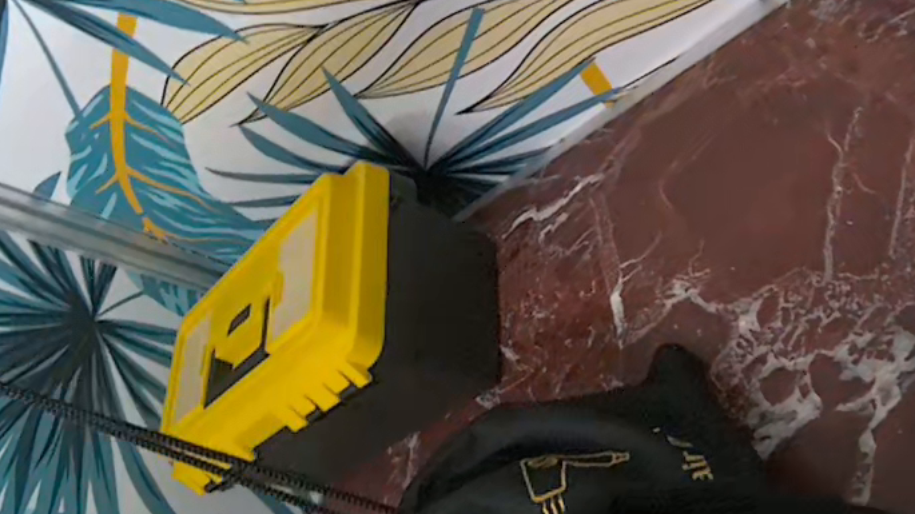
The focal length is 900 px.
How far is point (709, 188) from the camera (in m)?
0.646
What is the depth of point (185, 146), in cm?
89.0
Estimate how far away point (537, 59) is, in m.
0.761
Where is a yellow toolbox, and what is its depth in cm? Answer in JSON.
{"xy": [337, 343], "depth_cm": 68.6}
